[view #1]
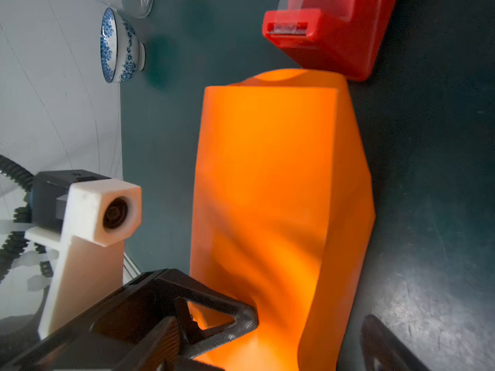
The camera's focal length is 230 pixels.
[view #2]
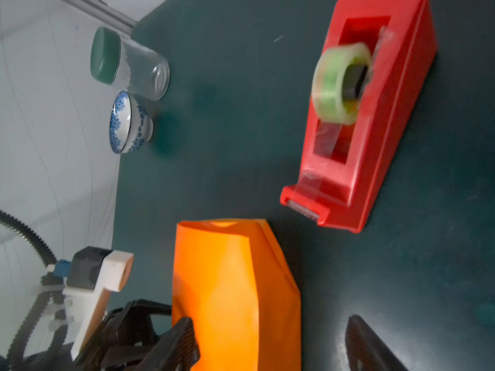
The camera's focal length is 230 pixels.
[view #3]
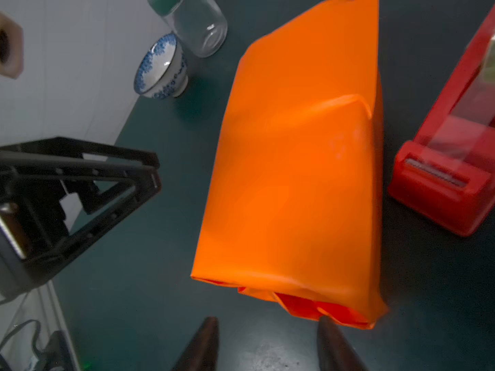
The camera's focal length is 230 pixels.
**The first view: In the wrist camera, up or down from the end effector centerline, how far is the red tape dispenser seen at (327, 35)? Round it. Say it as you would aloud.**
up by eleven centimetres

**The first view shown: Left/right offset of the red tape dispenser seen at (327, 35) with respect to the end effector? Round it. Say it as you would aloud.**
right by four centimetres

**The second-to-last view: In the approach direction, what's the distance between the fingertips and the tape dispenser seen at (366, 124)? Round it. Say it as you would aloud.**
nine centimetres

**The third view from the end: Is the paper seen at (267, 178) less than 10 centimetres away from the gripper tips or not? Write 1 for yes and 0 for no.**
1

